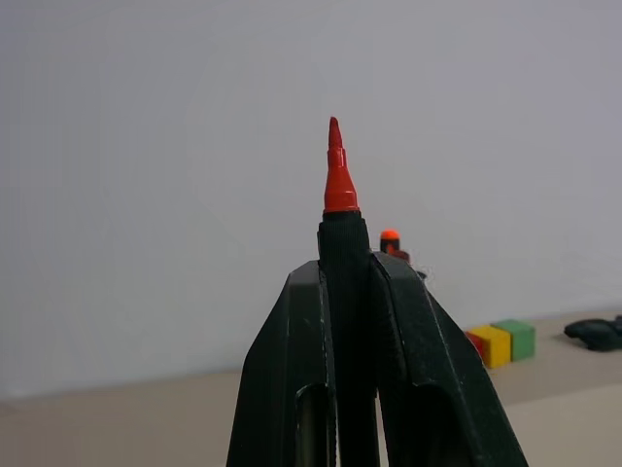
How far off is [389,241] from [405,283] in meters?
0.370

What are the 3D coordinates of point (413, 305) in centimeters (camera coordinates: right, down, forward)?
(1.9, 1.3, 7.0)

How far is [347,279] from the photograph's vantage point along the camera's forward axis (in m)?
0.087

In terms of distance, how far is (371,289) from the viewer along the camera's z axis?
3.39 inches

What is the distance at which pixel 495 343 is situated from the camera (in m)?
0.518

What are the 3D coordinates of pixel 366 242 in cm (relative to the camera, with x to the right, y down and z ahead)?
(1.3, 0.2, 9.1)

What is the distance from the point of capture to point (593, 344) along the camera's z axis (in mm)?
547

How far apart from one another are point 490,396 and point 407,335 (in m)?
0.015

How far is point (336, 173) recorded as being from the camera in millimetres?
98

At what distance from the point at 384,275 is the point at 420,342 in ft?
0.063

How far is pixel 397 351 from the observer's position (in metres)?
0.064

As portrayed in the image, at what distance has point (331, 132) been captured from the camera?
0.372 ft

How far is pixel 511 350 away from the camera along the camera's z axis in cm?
53.4

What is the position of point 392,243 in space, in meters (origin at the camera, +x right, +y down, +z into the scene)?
(0.093, 0.009, 0.439)

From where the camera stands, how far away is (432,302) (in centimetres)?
7.2
